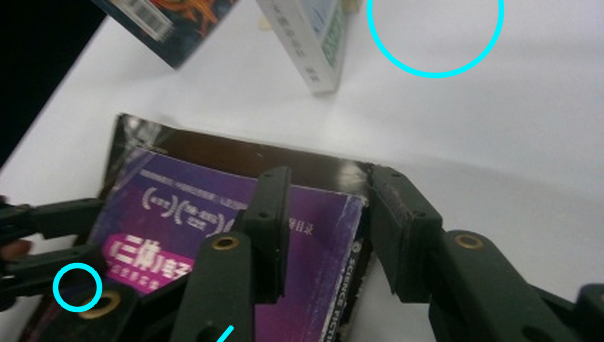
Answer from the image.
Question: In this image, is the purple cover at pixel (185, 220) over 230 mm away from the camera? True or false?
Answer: false

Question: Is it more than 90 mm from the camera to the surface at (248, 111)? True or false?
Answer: true

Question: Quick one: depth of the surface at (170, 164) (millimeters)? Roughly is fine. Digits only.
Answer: 196

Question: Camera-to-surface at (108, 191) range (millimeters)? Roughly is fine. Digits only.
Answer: 211

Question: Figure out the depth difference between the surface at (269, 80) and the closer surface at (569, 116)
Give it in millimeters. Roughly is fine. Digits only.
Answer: 89

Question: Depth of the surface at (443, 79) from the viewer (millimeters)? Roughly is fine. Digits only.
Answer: 147

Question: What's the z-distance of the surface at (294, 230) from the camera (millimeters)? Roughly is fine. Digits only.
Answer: 136

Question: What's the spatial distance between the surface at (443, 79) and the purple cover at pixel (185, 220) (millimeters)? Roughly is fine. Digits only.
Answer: 152

